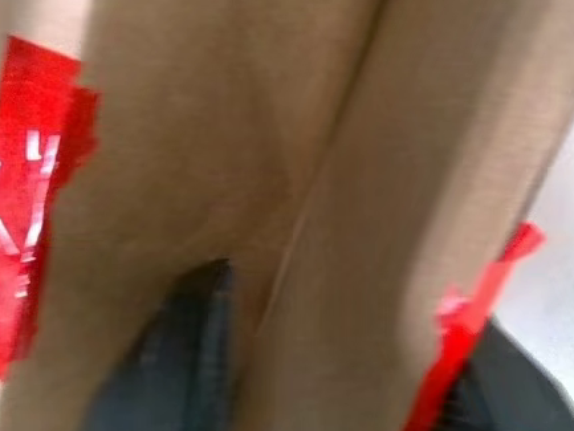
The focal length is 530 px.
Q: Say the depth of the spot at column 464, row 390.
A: approx. 2.4 in
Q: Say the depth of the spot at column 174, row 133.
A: approx. 3.0 in
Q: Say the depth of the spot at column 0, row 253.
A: approx. 2.8 in
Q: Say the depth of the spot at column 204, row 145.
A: approx. 3.2 in
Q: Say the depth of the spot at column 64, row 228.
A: approx. 2.7 in
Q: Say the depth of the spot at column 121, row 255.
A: approx. 3.0 in
